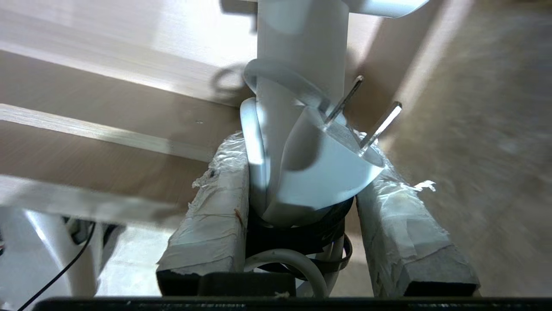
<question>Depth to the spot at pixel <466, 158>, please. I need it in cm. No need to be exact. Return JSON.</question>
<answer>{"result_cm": 30}</answer>
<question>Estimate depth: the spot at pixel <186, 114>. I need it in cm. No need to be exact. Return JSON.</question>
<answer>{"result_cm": 35}</answer>
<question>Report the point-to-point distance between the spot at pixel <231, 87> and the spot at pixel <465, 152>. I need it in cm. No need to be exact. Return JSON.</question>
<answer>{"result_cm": 30}</answer>
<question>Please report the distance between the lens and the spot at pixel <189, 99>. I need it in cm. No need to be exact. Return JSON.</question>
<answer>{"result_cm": 39}</answer>
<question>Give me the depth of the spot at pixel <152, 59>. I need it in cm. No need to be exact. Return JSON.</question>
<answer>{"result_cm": 36}</answer>
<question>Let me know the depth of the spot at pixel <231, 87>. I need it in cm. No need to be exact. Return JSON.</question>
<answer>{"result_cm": 39}</answer>
